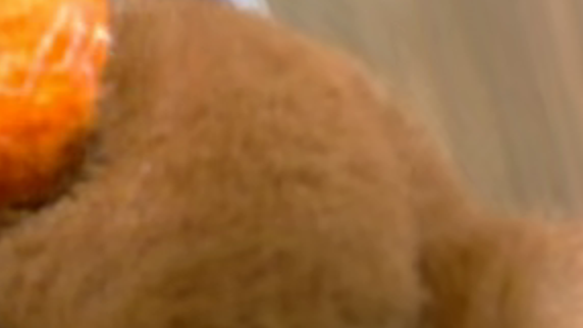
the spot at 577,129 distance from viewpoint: 50.1 cm
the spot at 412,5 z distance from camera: 43.6 cm
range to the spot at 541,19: 49.6 cm
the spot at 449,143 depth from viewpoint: 43.7 cm
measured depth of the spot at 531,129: 47.7 cm
